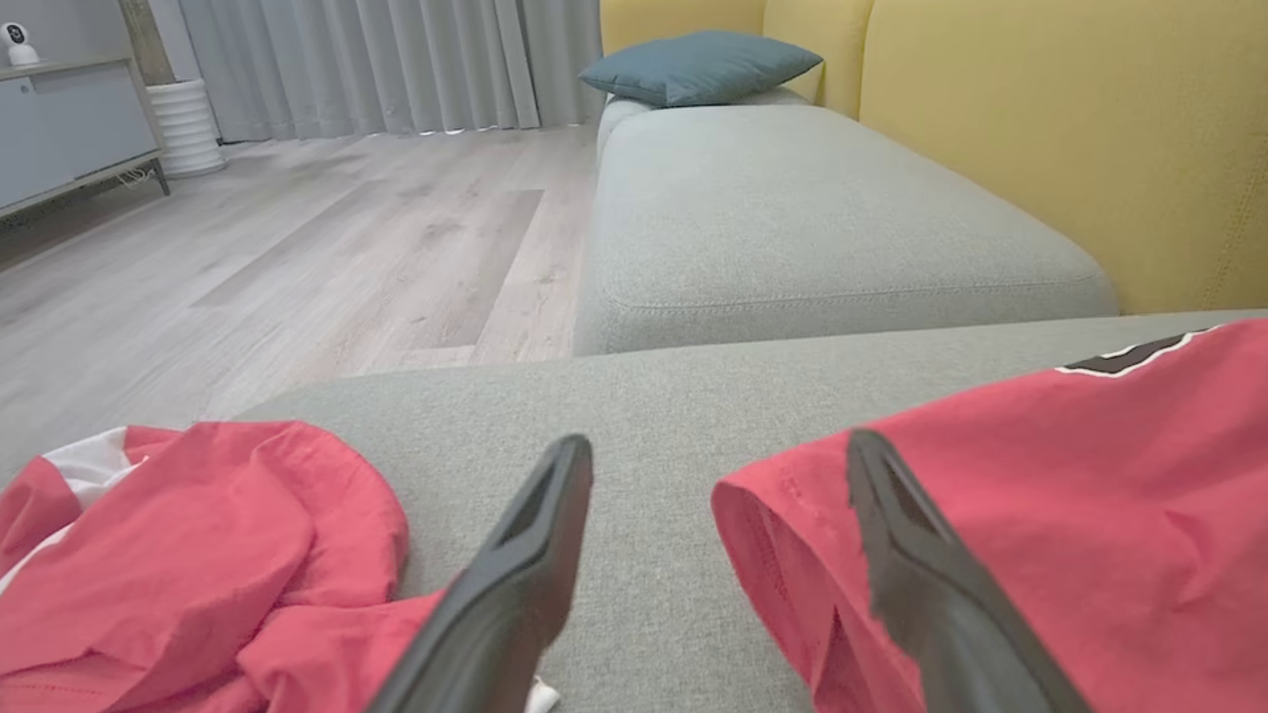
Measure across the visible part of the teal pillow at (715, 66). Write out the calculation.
Real size ≈ 63.3 cm
Edges: (584, 81), (819, 55)
Size in the image = sqrt((819 - 584)^2 + (81 - 55)^2) = 236 px
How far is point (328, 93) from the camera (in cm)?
329.5
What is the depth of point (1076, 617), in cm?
20.1
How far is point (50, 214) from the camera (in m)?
2.216
